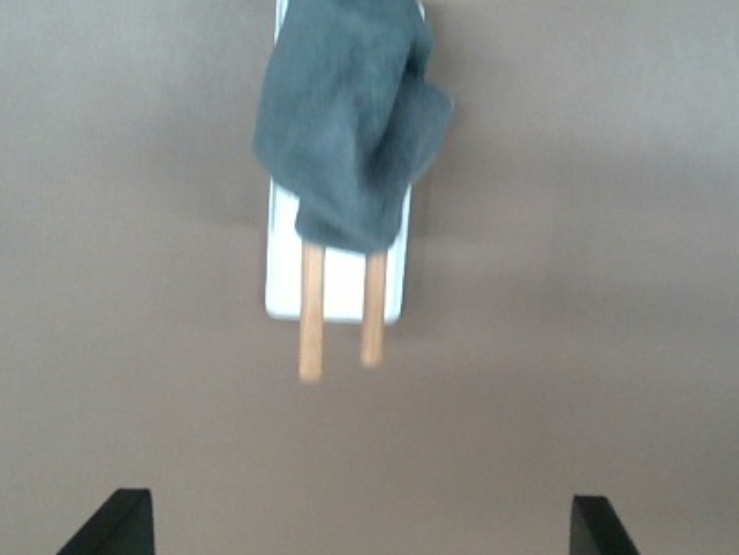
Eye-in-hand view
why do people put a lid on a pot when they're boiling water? it traps the heat so the water boils faster.
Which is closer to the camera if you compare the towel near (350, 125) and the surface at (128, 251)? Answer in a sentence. Looking at the towel near (350, 125) and the surface at (128, 251), what sits nearer the lens is the towel near (350, 125).
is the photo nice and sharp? no, it's fairly soft and blurry.
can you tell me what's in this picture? a blue-grey cloth is draped over two wooden sticks and a white tray-like object on a plain brownish surface, with two dark gripper tips at the bottom edge.
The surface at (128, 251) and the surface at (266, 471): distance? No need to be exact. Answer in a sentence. The distance separating the surface at (128, 251) and the surface at (266, 471) is roughly 8 inches.
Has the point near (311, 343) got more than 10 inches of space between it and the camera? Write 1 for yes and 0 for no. 1
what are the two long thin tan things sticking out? wooden sticks
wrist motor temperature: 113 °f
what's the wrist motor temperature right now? 113 °f
